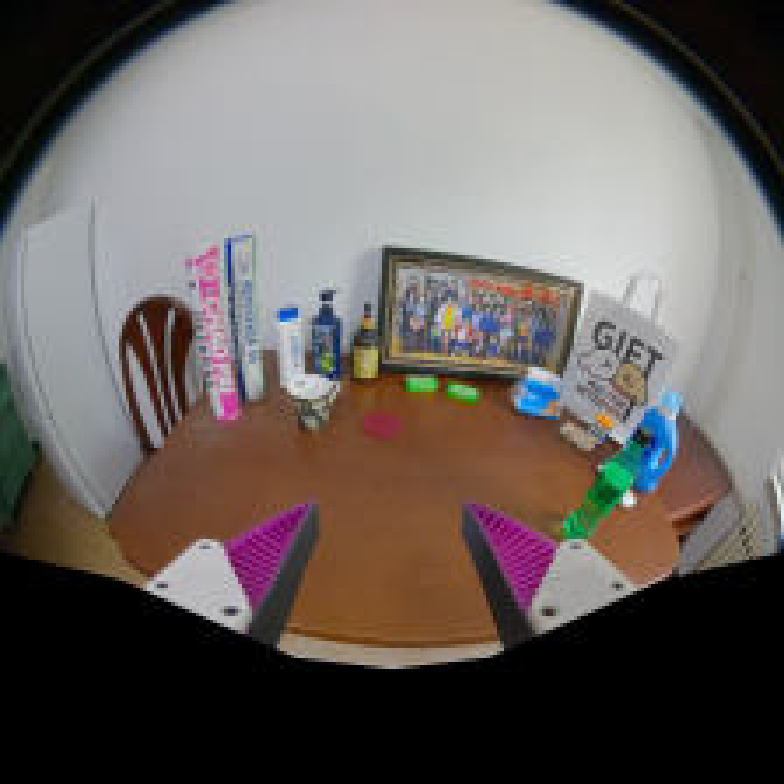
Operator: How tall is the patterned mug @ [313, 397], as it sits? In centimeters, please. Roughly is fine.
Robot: 9 cm
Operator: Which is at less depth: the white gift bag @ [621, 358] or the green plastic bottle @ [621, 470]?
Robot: The green plastic bottle
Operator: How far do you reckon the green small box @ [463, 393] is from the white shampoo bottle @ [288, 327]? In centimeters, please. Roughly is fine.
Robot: 48 cm
